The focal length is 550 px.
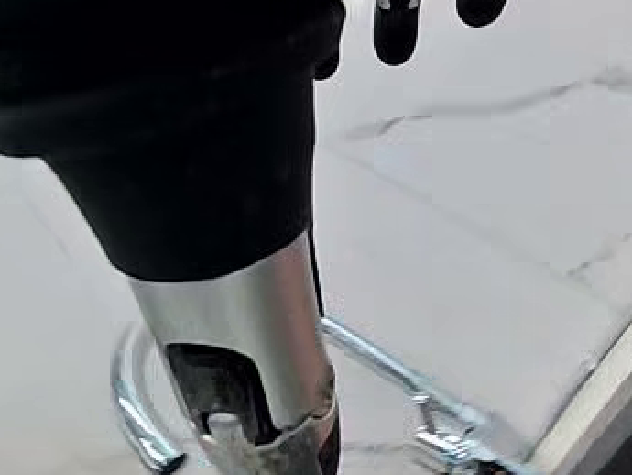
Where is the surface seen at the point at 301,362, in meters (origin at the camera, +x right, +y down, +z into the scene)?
(-0.002, 0.015, 0.069)

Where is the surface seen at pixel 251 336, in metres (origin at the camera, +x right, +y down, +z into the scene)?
(-0.007, 0.011, 0.064)

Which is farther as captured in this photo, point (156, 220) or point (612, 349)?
point (612, 349)

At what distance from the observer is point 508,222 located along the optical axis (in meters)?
0.480

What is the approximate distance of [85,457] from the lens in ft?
1.852

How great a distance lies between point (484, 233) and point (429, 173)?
2.83 inches

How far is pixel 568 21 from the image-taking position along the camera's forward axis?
466 millimetres

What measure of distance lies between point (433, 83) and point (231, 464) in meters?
0.474

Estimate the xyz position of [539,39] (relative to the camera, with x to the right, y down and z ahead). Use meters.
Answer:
(0.185, -0.164, 0.473)

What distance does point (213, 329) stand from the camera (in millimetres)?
63

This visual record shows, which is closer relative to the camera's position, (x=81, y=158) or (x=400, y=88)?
(x=81, y=158)

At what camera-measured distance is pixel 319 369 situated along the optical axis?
7.4 centimetres

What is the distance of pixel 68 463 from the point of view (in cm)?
57.2

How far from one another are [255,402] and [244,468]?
12mm

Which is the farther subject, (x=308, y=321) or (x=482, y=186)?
(x=482, y=186)

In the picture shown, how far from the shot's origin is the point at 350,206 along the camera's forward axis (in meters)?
0.527

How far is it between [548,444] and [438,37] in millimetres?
360

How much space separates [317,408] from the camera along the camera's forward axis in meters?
0.072

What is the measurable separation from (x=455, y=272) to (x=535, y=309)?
0.236ft

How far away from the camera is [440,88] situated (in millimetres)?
500

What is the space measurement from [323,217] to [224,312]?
18.70 inches
